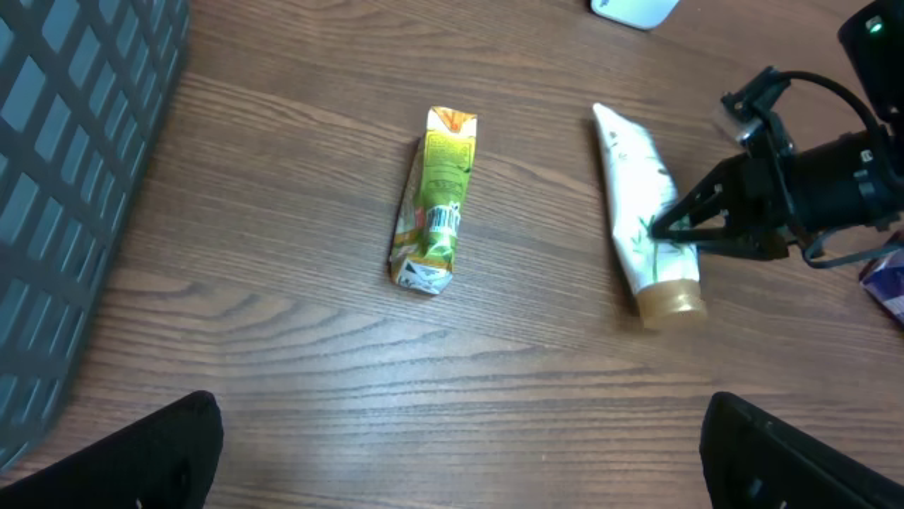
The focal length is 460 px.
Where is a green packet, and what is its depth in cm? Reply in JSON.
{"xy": [425, 241], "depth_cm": 30.8}
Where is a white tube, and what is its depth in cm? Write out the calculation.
Position in the image: (660, 266)
Edges: (610, 224), (673, 203)
Size in the image = sqrt((673 - 610)**2 + (224 - 203)**2) = 66 px
True size ~ 5.8 cm
Distance = focal length * true size / size in the image = 460 * 5.8 / 66 = 40.4 cm
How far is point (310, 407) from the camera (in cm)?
31.1
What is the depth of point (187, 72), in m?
0.359
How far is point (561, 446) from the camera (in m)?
0.350
